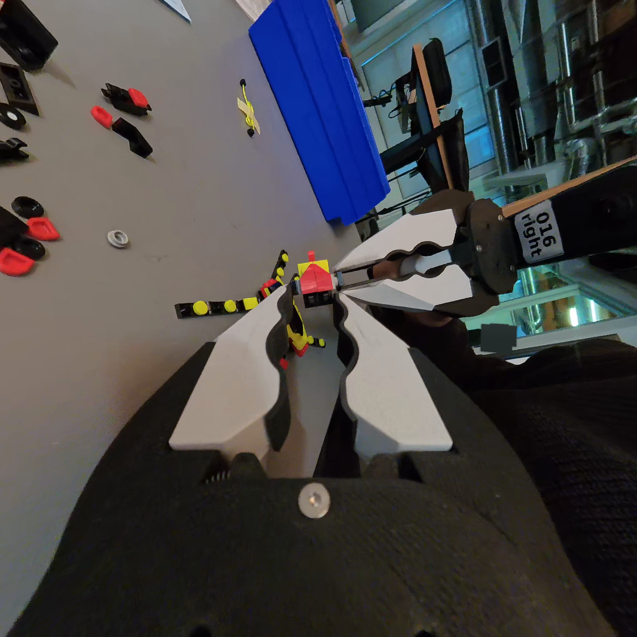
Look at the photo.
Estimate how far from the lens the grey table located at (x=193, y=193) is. approximately 0.182m
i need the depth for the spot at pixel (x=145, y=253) approximately 0.138m
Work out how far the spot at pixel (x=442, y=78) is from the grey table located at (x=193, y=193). approximately 1.681m
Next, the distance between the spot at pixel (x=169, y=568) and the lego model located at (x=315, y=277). approximately 0.116m
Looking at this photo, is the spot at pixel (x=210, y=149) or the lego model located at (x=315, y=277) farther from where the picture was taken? the spot at pixel (x=210, y=149)
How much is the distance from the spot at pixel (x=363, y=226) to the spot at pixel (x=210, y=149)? approximately 3.850m
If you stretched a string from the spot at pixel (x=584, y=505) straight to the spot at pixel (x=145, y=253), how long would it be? approximately 0.274m
